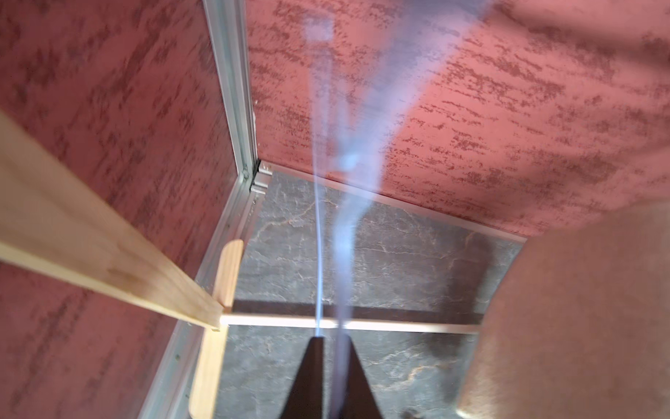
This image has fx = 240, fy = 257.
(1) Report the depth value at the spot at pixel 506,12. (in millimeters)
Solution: 241 mm from the camera.
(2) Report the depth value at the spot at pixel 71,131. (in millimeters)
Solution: 147 mm from the camera.
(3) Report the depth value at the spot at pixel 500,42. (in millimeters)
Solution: 264 mm from the camera.
